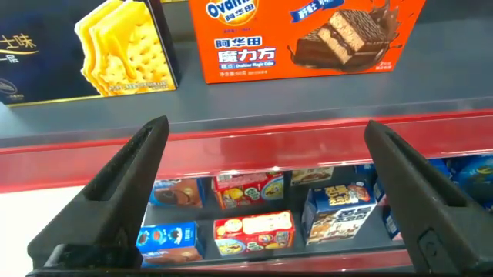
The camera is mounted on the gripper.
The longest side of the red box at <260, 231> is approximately 14 centimeters.
